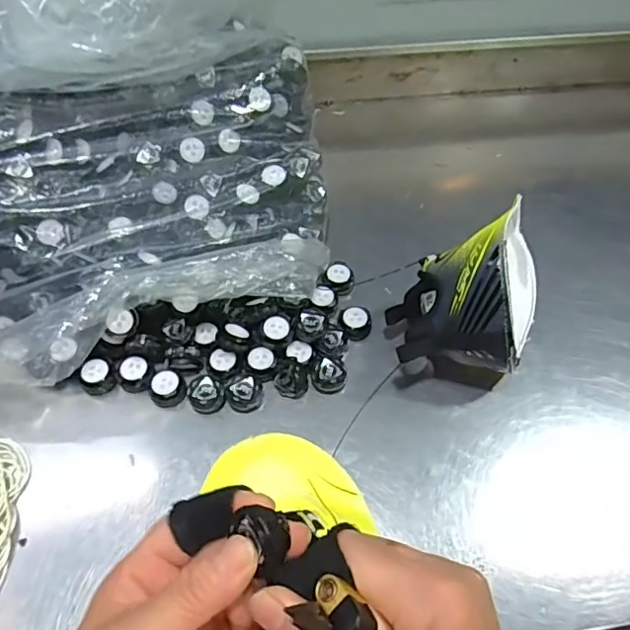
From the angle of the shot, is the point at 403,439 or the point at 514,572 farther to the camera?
the point at 403,439

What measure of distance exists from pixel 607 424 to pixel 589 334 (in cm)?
7.7

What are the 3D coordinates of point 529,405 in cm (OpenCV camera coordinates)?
(16.8, 7.1, 43.5)

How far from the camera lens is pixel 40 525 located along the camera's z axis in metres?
0.64

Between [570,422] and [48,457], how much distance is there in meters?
0.56

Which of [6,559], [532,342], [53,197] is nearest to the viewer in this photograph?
[6,559]

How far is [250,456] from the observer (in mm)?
392

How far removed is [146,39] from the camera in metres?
0.41

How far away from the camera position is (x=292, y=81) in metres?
0.49

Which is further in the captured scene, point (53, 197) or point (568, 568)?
point (53, 197)

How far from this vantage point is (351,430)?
0.42 meters

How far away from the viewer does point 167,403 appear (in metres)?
0.42

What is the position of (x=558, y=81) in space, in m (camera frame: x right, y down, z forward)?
(0.283, -0.271, 0.645)

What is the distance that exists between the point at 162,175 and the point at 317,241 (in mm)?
138

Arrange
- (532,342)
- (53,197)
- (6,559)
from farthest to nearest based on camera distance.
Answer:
(532,342), (53,197), (6,559)

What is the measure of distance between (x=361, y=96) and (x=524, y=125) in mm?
234

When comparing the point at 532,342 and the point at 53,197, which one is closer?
the point at 53,197

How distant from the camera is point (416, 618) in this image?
201 mm

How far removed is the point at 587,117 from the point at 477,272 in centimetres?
48.3

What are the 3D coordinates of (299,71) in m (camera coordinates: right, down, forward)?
(-0.014, -0.216, 0.493)

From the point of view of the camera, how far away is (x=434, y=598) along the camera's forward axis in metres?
0.20

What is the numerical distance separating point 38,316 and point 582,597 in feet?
1.42

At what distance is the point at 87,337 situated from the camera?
41.8cm
